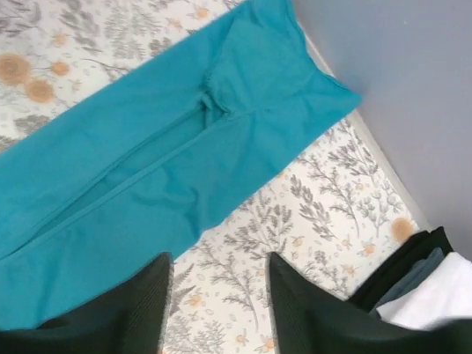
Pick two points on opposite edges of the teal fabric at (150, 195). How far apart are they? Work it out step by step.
Real span ~ 22.3 cm
Endpoints: (88, 99), (185, 249)
Span in the image = sqrt((185 - 88)**2 + (249 - 99)**2) = 179 px
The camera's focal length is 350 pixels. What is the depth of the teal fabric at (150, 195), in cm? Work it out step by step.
Depth = focal length * real span / span in the image = 350 * 22.3 / 179 = 43.6 cm
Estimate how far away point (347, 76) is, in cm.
52.1
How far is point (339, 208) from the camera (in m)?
0.50
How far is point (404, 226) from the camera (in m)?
0.53
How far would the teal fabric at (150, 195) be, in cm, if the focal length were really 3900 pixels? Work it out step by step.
Depth = focal length * real span / span in the image = 3900 * 22.3 / 179 = 485.9 cm
